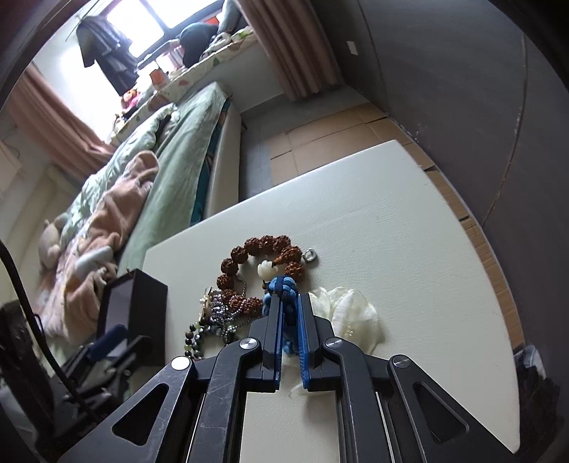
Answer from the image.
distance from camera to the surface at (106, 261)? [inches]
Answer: Its depth is about 14.0 inches.
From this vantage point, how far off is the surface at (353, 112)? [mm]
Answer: Maybe 1046 millimeters.
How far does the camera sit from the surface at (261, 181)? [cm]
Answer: That's 103.8 centimeters.
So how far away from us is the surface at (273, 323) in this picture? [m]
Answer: Roughly 0.093 meters from the viewpoint.
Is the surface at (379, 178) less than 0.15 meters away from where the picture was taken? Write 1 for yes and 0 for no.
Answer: 0
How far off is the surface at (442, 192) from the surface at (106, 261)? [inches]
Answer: About 39.4 inches apart.
